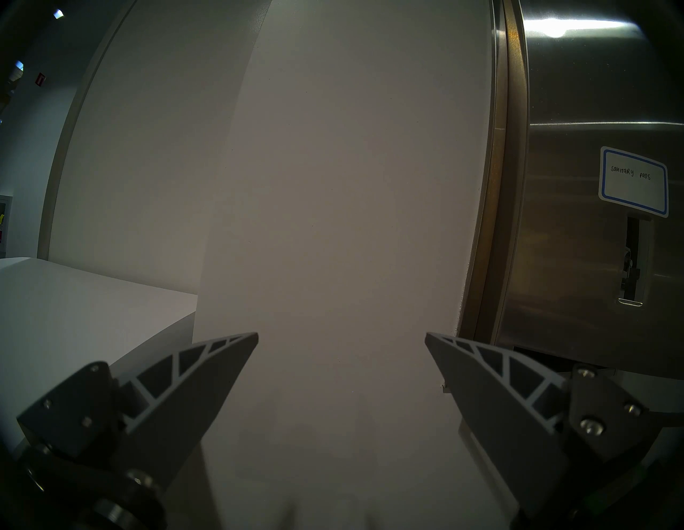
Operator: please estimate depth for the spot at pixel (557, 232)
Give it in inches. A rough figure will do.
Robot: 11
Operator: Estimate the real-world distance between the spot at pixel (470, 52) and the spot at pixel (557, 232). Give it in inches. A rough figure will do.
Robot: 9
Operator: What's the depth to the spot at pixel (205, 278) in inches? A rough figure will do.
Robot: 9
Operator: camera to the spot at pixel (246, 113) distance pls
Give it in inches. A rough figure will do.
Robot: 9
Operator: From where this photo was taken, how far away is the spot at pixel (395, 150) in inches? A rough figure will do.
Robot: 10
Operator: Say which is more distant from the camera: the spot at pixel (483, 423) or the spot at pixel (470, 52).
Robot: spot at pixel (470, 52)
